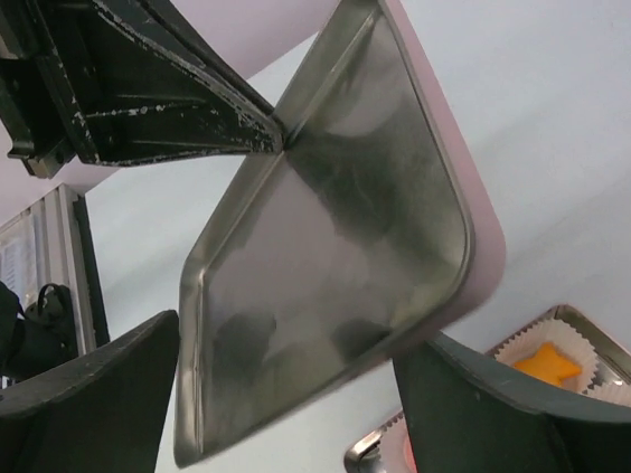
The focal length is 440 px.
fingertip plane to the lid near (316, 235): 25 mm
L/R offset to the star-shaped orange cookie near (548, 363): Right 182 mm
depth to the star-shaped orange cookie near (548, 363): 300 mm
